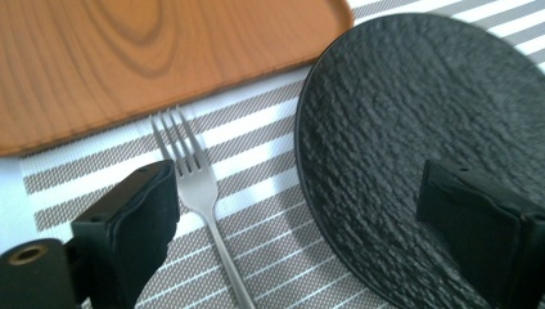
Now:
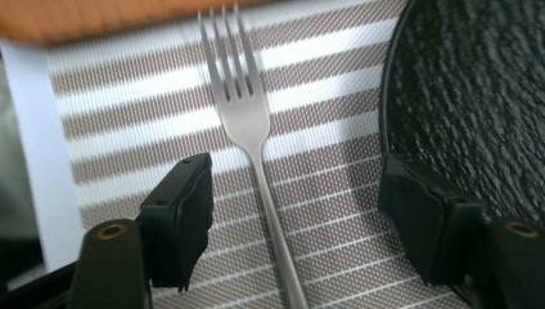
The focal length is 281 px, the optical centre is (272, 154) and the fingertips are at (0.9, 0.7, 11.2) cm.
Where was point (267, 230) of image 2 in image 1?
[227, 278]
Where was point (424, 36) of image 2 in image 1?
[320, 108]
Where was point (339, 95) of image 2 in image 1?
[269, 158]
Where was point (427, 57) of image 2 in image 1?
[325, 122]
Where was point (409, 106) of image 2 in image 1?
[319, 158]
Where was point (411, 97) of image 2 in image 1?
[319, 152]
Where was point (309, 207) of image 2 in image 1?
[260, 252]
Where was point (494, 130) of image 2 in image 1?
[385, 166]
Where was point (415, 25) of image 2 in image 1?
[311, 102]
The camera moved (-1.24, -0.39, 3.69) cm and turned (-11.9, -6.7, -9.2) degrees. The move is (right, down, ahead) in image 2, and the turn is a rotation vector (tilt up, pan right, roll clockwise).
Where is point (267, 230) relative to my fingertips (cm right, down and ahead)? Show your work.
Match in image 1: (227, 278)
Lens distortion: small
With the camera's turn undone = (227, 278) rotated by (11.9, 6.7, 9.2) degrees = (249, 207)
Shift in y = 207 - 230 = -23 px
Pixels from centre = 207 - 154 = 53 px
Depth = (focal length × move down - pixels from centre × move ahead) / shift = (281 × (-0.39) - 53 × 3.69) / (-23) = (-109.59 - 195.57) / (-23) = -305.16 / (-23) = 13.3 cm
Right of the camera = (x - centre x) × depth / focal length = (267 - 272) × 13.3 / 281 = -0.2 cm
Down from the camera = (y - centre y) × depth / focal length = (230 - 154) × 13.3 / 281 = 3.6 cm
From the fingertips = (right, down, depth) - fingertips = (-0.2, 3.6, 13.3) - (0.9, 0.7, 11.2) = (-1.1, 2.9, 2.1) cm
Between the fingers? no
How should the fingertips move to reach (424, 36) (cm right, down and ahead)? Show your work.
Match in image 1: (320, 108)
Lens distortion: small
With the camera's turn undone = (320, 108) rotated by (11.9, 6.7, 9.2) degrees = (371, 55)
Shift in x = 371 - 424 = -53 px
Pixels from centre = 371 - 272 = 99 px
Depth = (focal length × move right - pixels from centre × move ahead) / shift = (281 × (-1.24) - 99 × 3.69) / (-53) = (-348.44 - 365.31) / (-53) = -713.75 / (-53) = 13.5 cm
Right of the camera = (x - centre x) × depth / focal length = (424 - 272) × 13.5 / 281 = 7.3 cm
Down from the camera = (y - centre y) × depth / focal length = (36 - 154) × 13.5 / 281 = -5.7 cm
From the fingertips = (right, down, depth) - fingertips = (7.3, -5.7, 13.5) - (0.9, 0.7, 11.2) = (6.4, -6.4, 2.3) cm
Between the fingers? no
